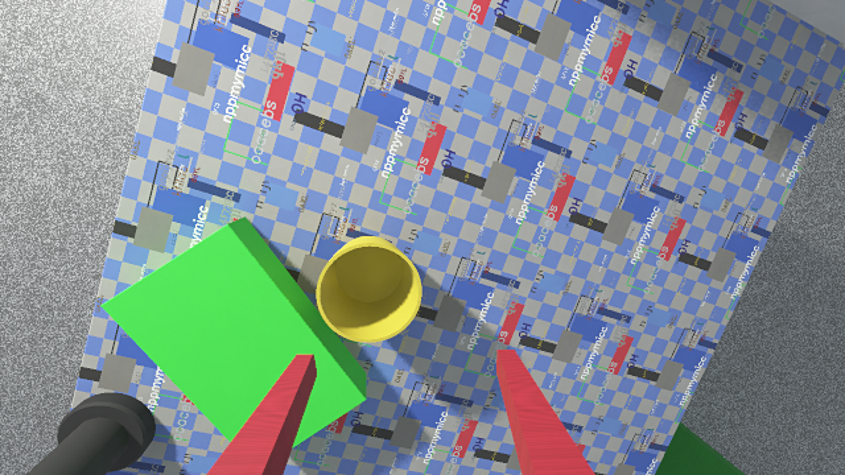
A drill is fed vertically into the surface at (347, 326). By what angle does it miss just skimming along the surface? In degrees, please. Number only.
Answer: 6
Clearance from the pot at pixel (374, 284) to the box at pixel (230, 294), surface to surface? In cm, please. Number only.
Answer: 2.9
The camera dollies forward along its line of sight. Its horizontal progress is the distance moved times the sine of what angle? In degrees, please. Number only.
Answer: 14
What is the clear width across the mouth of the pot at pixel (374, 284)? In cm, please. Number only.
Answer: 9.5
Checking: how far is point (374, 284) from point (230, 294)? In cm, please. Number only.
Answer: 15.3
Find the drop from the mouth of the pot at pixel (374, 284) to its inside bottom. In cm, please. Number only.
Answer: 8.2
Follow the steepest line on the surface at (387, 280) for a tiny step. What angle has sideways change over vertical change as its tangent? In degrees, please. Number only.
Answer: 90
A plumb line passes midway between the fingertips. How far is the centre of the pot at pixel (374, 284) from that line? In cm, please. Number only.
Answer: 3.9
